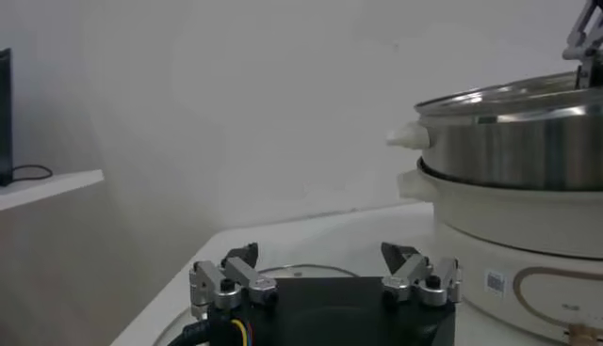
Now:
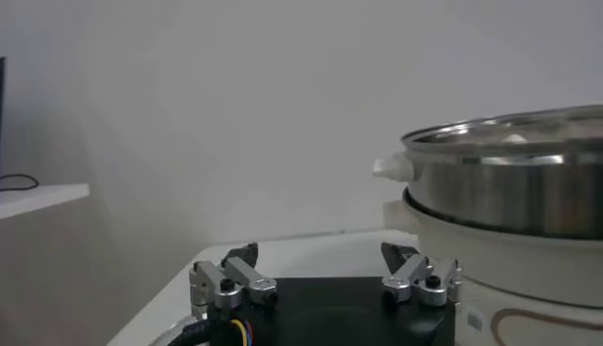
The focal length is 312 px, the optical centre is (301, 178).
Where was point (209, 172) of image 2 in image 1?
[218, 156]
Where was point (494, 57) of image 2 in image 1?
[503, 26]
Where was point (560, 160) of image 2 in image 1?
[580, 111]
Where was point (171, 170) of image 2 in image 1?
[181, 156]
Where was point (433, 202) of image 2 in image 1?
[449, 166]
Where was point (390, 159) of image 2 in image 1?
[404, 128]
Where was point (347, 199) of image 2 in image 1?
[356, 178]
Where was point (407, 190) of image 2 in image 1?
[422, 159]
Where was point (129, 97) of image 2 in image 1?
[135, 84]
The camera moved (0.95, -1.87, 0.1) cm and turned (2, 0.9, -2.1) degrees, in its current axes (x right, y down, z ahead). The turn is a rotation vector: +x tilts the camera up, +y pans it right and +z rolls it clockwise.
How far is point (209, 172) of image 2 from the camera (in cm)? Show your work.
Match in image 1: (218, 156)
Lens distortion: small
Corrected for the turn = (218, 156) rotated by (-2, -0.9, 2.1) degrees = (214, 164)
Shift in y = 164 - 172 = -8 px, too small to triangulate
Depth by eye ≈ 68.9 cm
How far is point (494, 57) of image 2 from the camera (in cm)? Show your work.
Match in image 1: (503, 26)
Lens distortion: small
Corrected for the turn = (503, 26) rotated by (-2, -0.9, 2.1) degrees = (498, 48)
Shift in y = 48 - 57 = -9 px, too small to triangulate
Depth by eye ≈ 57.3 cm
